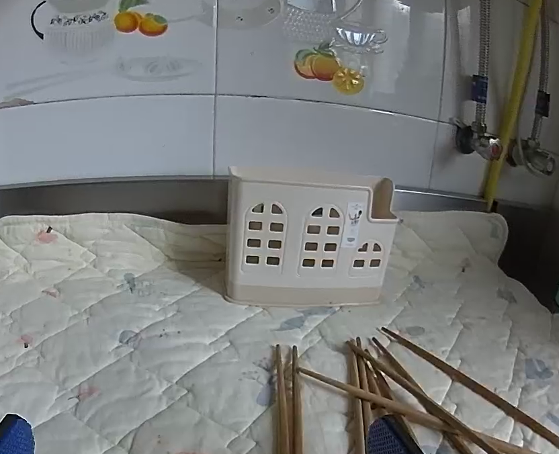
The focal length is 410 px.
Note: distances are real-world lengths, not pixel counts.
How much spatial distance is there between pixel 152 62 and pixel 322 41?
21.7 cm

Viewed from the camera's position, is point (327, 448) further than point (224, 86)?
No

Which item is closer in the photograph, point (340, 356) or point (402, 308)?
point (340, 356)

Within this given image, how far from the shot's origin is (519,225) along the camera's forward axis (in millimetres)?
658

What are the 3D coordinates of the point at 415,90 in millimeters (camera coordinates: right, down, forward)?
(202, -203, 561)

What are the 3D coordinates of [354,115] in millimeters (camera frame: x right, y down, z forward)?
(106, -155, 554)

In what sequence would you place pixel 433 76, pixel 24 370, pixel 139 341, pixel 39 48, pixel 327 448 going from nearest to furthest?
pixel 327 448, pixel 24 370, pixel 139 341, pixel 39 48, pixel 433 76

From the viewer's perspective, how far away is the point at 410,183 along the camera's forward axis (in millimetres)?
611

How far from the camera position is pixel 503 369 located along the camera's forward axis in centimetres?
38.3

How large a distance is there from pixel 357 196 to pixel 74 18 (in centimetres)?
39.4

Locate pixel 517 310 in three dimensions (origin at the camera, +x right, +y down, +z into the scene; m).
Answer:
(0.345, 0.099, 0.513)

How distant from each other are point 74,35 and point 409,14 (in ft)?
1.455

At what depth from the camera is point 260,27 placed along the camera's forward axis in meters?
0.485

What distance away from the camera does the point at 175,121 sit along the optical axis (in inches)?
19.73

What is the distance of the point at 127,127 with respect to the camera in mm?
488

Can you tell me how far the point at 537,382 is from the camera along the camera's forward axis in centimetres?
36.4

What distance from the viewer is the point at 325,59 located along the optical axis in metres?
0.519

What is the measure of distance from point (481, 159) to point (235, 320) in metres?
0.485

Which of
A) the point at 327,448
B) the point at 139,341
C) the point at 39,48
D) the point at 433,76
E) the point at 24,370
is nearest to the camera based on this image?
the point at 327,448

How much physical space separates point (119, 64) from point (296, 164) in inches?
10.37

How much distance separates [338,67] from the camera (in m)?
0.526

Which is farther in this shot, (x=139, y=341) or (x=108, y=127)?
(x=108, y=127)

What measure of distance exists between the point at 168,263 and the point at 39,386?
25.4 centimetres
